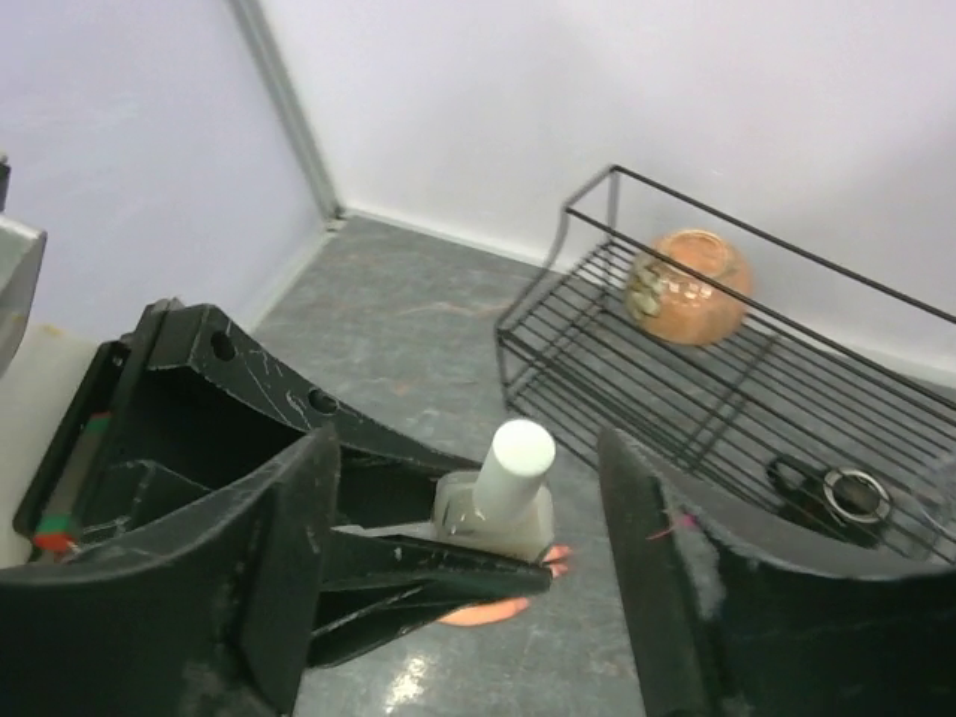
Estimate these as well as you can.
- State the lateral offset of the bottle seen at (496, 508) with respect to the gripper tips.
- 0.008 metres right
